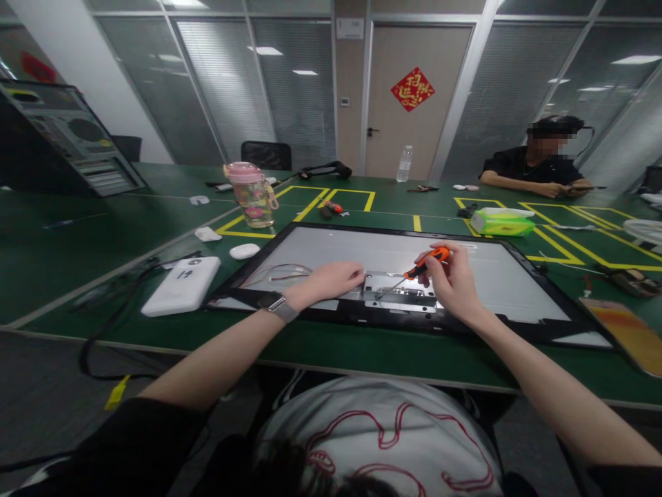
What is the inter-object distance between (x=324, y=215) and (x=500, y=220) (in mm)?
529

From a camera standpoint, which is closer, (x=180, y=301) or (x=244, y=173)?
(x=180, y=301)

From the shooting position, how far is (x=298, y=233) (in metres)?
0.587

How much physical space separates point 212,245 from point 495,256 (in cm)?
69.0

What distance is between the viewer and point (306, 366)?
0.295m

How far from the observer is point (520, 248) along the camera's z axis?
480mm

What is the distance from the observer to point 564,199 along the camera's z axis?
890 mm

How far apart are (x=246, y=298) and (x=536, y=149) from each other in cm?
178.4

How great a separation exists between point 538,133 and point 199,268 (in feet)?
5.789

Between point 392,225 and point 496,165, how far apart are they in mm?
1313

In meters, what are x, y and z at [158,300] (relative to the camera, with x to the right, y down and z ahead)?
(-0.258, 0.103, 0.379)

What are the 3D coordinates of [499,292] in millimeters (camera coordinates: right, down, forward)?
(321, 112, 363)

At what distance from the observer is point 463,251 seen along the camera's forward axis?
253 mm

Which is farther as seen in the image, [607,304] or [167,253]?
[167,253]

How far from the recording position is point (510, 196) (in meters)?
0.916

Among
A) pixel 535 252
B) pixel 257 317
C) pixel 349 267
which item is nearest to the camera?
pixel 257 317

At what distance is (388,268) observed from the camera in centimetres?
41.8

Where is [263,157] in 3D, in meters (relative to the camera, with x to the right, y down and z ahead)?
(-0.540, -1.003, 1.813)

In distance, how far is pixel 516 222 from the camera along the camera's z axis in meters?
0.525

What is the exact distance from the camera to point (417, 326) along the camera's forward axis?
1.012 feet

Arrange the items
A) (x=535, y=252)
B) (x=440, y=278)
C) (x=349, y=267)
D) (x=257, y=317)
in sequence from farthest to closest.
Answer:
(x=535, y=252) > (x=349, y=267) > (x=257, y=317) > (x=440, y=278)

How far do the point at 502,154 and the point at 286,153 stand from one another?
1.581 m
